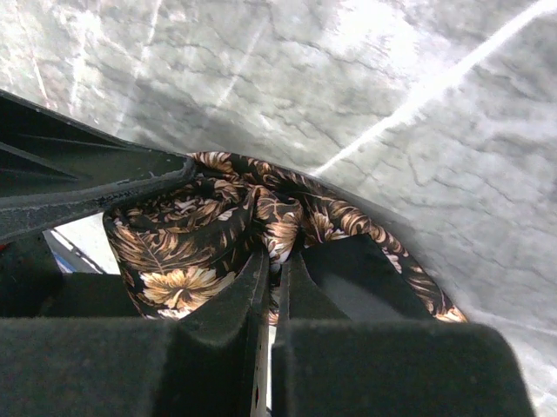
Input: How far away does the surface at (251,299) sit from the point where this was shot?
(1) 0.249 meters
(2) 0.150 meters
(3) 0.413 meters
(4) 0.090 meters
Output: 4
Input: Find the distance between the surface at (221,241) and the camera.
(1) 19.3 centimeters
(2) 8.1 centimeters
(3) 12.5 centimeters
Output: 3
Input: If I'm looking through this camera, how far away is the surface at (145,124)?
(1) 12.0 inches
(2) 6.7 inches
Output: 2
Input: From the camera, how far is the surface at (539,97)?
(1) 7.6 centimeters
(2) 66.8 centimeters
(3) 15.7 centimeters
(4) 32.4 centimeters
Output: 1
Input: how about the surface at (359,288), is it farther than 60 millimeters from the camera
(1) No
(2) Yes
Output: 2
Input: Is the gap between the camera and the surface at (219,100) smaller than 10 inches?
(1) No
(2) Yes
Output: 2
